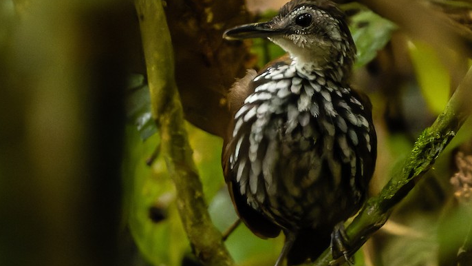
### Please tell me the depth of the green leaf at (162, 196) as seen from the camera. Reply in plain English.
Roughly 47.8 cm.

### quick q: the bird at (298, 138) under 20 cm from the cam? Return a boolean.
False

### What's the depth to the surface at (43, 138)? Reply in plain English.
Approximately 22.8 cm.

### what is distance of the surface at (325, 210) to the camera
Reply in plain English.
It's about 40.5 cm away.

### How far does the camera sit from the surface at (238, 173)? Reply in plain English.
Looks like 40.7 cm.

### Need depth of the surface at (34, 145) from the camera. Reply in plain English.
22.7 cm, roughly.

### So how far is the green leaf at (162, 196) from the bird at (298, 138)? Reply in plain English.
Roughly 9.8 cm in a straight line.

